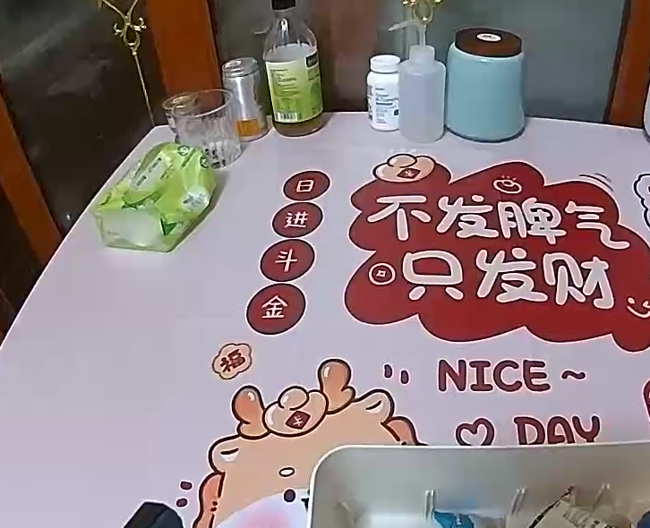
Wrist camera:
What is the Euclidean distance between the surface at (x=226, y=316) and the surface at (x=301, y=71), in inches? 14.1 in
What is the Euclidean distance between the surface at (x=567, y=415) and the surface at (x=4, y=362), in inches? 21.6 in
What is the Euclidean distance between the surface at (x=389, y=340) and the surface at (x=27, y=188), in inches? 35.6 in
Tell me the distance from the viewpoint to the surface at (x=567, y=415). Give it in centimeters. Around 39.1 cm.
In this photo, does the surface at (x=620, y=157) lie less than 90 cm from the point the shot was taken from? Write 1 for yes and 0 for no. 1
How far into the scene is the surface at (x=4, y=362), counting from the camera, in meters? It's roughly 0.511 m from the lens.
